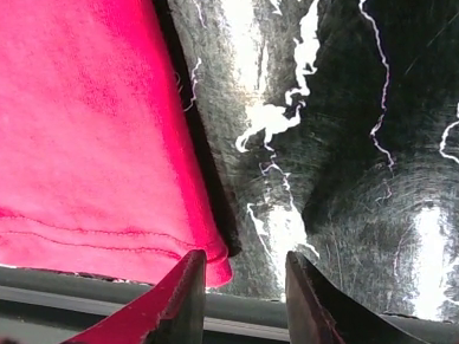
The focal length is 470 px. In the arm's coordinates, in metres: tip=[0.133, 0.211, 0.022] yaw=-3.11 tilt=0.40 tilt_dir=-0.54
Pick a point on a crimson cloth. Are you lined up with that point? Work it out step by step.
Crimson cloth: at (27, 137)
Where the gripper would land: (258, 234)
Offset right in the picture ≈ -0.081 m
Offset up in the picture ≈ 0.028 m
Picture right, in the arm's axes = (cos(yaw), sin(yaw)) = (cos(-3.11), sin(-3.11)) = (-1.000, -0.032)
Picture up, in the arm's axes = (-sin(yaw), cos(yaw)) = (0.032, -1.000)
Move = offset right × picture right + offset up × picture up = -0.081 × (-1.000, -0.032) + 0.028 × (0.032, -1.000) = (0.082, -0.025) m
Target = tip + move = (0.133, 0.211) + (0.082, -0.025) = (0.215, 0.186) m
Length of the move = √(0.082² + (-0.025)²) = 0.086 m
Lined up (within 0.02 m)? 0.086 ≥ 0.02, so no
